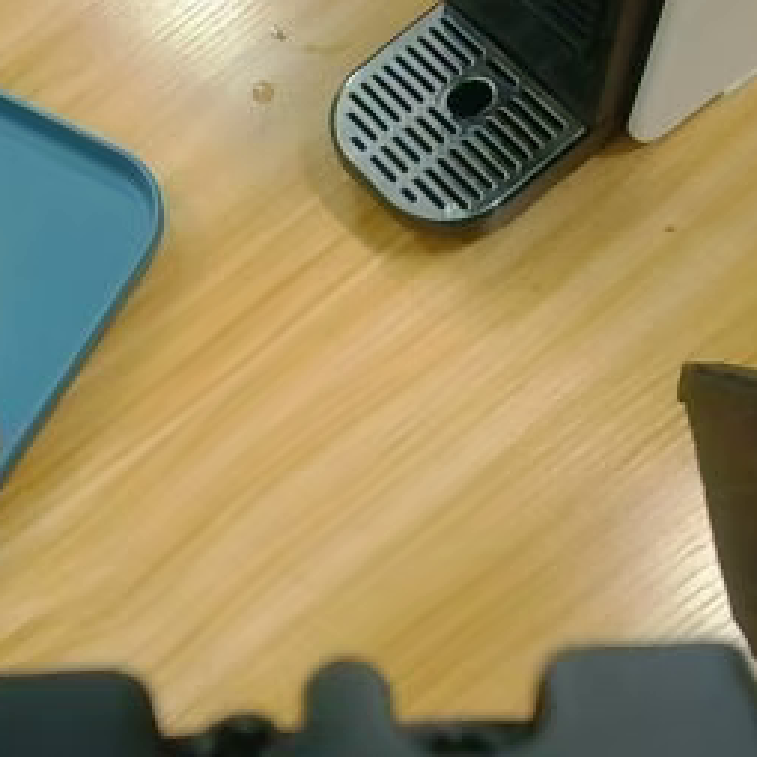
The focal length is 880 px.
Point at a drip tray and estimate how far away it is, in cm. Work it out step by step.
Position in the image: (442, 123)
Edge pixels: (381, 192), (509, 63)
Apparent span = √((509 − 381)² + (192 − 63)²) = 182 px
True span ≈ 7.3 cm
Depth = focal length × true span ÷ apparent span = 880 × 7.3 ÷ 182 = 35.3 cm
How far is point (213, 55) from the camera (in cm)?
39.2
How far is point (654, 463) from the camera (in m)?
0.323
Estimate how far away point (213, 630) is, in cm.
32.6
